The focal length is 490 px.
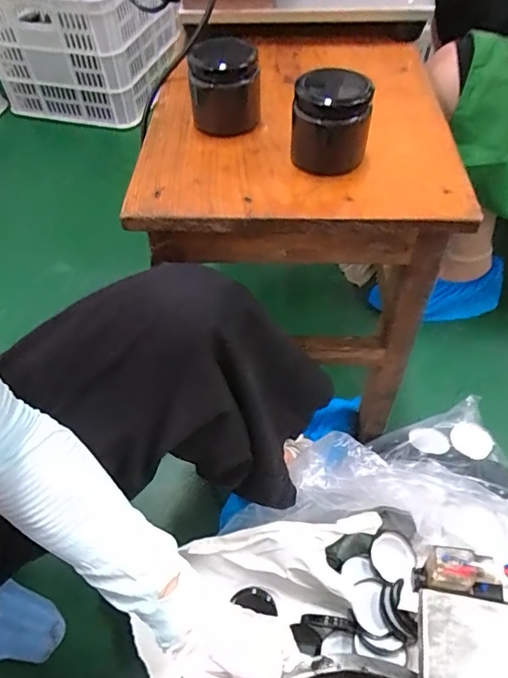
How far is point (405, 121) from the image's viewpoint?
49.3cm

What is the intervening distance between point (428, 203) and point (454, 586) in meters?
0.296

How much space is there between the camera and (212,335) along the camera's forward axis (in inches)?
14.61

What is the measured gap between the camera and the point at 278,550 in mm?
585

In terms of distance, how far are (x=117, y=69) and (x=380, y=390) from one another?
110.3 centimetres

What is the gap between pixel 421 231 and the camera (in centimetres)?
40.9

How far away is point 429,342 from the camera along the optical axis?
3.027 ft

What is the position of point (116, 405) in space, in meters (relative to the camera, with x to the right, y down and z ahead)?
(-0.110, 0.053, 0.393)

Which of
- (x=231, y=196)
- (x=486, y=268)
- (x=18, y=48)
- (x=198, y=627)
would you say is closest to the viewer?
(x=198, y=627)

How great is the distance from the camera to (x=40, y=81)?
4.323 ft

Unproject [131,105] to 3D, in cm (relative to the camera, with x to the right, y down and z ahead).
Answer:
(-33.0, -62.9, 132.7)

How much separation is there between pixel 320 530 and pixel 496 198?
52.5cm

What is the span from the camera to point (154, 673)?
1.871 ft

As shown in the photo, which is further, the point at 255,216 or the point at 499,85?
the point at 499,85

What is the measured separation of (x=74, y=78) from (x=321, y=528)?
127.9cm

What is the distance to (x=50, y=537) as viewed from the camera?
0.362 m

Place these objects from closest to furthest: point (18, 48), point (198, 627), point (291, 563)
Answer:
point (198, 627)
point (291, 563)
point (18, 48)

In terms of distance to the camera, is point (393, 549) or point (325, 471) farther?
point (393, 549)

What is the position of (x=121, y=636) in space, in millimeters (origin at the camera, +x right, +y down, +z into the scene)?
(-167, 376, 621)

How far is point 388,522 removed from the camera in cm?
68.8

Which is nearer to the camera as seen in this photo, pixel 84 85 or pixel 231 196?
pixel 231 196

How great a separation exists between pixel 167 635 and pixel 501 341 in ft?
2.624

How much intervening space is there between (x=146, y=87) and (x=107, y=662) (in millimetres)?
1363
